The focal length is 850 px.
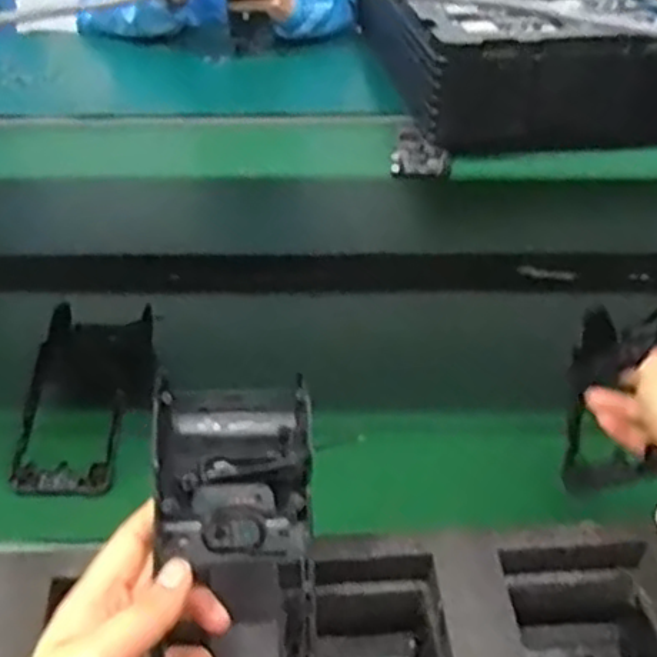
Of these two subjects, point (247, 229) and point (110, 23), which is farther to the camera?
point (110, 23)

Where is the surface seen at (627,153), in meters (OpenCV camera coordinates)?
(0.353, -0.208, 1.006)

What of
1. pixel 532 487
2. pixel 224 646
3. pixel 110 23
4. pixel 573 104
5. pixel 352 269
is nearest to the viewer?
pixel 224 646

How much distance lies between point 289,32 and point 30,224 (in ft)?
1.56

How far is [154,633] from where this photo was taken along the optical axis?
34.5 cm

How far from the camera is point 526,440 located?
64.0 cm

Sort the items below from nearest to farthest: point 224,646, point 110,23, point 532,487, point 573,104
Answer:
point 224,646 → point 532,487 → point 573,104 → point 110,23

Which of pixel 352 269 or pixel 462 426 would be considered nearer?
pixel 462 426

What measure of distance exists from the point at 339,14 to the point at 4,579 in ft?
3.41

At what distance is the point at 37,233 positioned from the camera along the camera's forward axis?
1049mm

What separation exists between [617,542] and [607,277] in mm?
365

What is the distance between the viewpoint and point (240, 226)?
3.558 feet

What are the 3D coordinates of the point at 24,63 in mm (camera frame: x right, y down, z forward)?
(-444, -389, 1214)

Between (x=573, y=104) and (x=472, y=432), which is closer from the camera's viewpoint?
(x=472, y=432)

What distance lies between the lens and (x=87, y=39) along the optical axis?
50.92 inches

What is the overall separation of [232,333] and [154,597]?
0.43 metres

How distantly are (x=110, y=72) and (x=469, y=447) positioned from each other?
847 mm

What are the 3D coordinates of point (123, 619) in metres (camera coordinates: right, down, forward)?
(-0.082, 0.115, 0.342)

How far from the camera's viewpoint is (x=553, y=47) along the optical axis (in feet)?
3.12

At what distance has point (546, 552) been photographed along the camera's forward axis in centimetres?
46.9

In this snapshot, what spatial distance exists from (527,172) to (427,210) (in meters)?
0.14

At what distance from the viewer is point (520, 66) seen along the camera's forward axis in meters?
0.95

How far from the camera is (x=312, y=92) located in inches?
51.39
